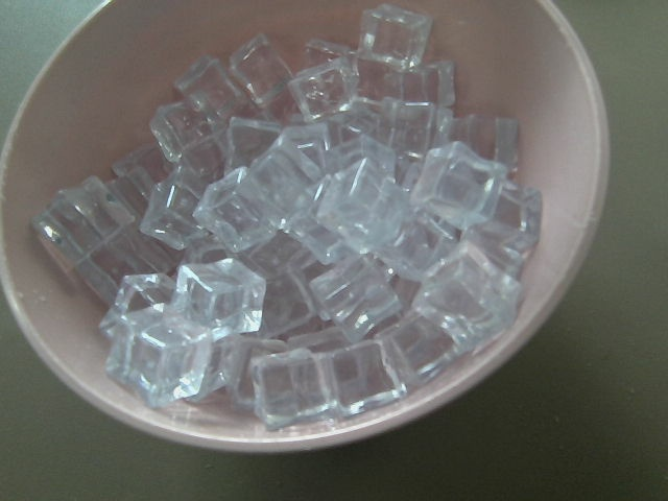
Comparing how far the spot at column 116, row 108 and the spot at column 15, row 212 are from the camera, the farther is the spot at column 116, row 108.
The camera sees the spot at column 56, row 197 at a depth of 179 millimeters.
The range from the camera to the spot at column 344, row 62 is 233 millimeters.
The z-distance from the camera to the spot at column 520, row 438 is 205 millimeters.
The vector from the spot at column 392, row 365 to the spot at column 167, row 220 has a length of 113 millimeters.
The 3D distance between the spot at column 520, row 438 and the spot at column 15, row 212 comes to 215 millimeters.
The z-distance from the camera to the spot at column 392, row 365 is 156 millimeters.
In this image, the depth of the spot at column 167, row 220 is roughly 204 millimeters.
